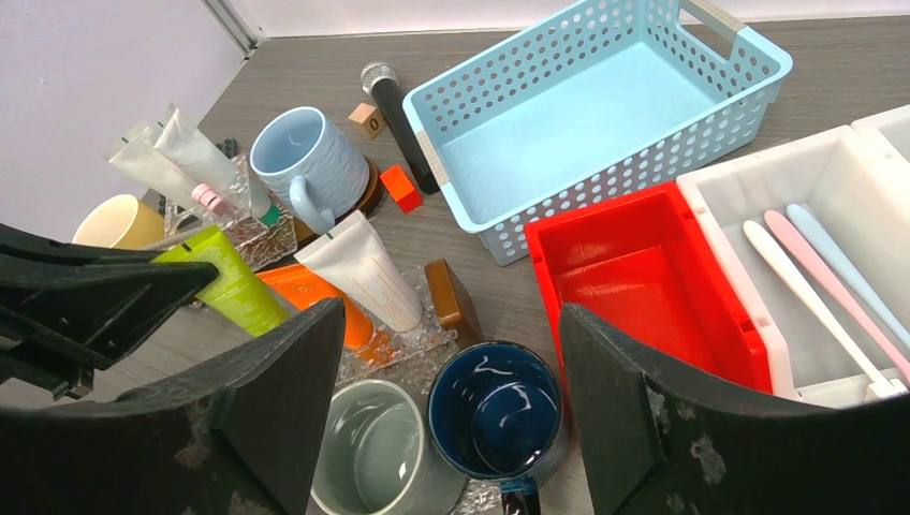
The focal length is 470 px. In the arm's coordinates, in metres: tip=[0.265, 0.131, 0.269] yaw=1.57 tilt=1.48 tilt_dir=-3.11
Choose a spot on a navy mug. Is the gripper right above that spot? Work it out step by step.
Navy mug: at (497, 415)
Where the gripper would land: (560, 458)
Gap right in the image ≈ -0.041 m
Gap up in the image ≈ 0.029 m
Image right, in the arm's axes = (cos(yaw), sin(yaw)) = (cos(1.57), sin(1.57)) = (0.001, 1.000)
Image up, in the arm's axes = (-sin(yaw), cos(yaw)) = (-1.000, 0.001)
Move = gap right × image right + gap up × image up = -0.041 × (0.001, 1.000) + 0.029 × (-1.000, 0.001) = (-0.029, -0.041) m
Goal = tip + move = (0.265, 0.131) + (-0.029, -0.041) = (0.236, 0.090) m
Distance to move = √((-0.029)² + (-0.041)²) = 0.050 m
Lined up (within 0.02 m)? 0.050 ≥ 0.02, so no
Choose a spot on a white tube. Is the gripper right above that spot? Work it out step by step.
White tube: at (346, 256)
Where the gripper would land: (560, 458)
Gap right in the image ≈ -0.102 m
Gap up in the image ≈ 0.099 m
Image right, in the arm's axes = (cos(yaw), sin(yaw)) = (cos(1.57), sin(1.57)) = (0.001, 1.000)
Image up, in the arm's axes = (-sin(yaw), cos(yaw)) = (-1.000, 0.001)
Move = gap right × image right + gap up × image up = -0.102 × (0.001, 1.000) + 0.099 × (-1.000, 0.001) = (-0.099, -0.102) m
Goal = tip + move = (0.265, 0.131) + (-0.099, -0.102) = (0.166, 0.029) m
Distance to move = √((-0.099)² + (-0.102)²) = 0.142 m
Lined up (within 0.02 m)? 0.142 ≥ 0.02, so no
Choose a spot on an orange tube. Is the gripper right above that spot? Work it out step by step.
Orange tube: at (298, 284)
Where the gripper would land: (560, 458)
Gap right in the image ≈ -0.151 m
Gap up in the image ≈ 0.098 m
Image right, in the arm's axes = (cos(yaw), sin(yaw)) = (cos(1.57), sin(1.57)) = (0.001, 1.000)
Image up, in the arm's axes = (-sin(yaw), cos(yaw)) = (-1.000, 0.001)
Move = gap right × image right + gap up × image up = -0.151 × (0.001, 1.000) + 0.098 × (-1.000, 0.001) = (-0.098, -0.151) m
Goal = tip + move = (0.265, 0.131) + (-0.098, -0.151) = (0.167, -0.020) m
Distance to move = √((-0.098)² + (-0.151)²) = 0.180 m
Lined up (within 0.02 m)? 0.180 ≥ 0.02, so no
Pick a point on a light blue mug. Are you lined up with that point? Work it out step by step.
Light blue mug: at (311, 166)
Where the gripper would land: (560, 458)
Gap right in the image ≈ -0.194 m
Gap up in the image ≈ 0.259 m
Image right, in the arm's axes = (cos(yaw), sin(yaw)) = (cos(1.57), sin(1.57)) = (0.001, 1.000)
Image up, in the arm's axes = (-sin(yaw), cos(yaw)) = (-1.000, 0.001)
Move = gap right × image right + gap up × image up = -0.194 × (0.001, 1.000) + 0.259 × (-1.000, 0.001) = (-0.259, -0.194) m
Goal = tip + move = (0.265, 0.131) + (-0.259, -0.194) = (0.006, -0.063) m
Distance to move = √((-0.259)² + (-0.194)²) = 0.324 m
Lined up (within 0.02 m)? 0.324 ≥ 0.02, so no
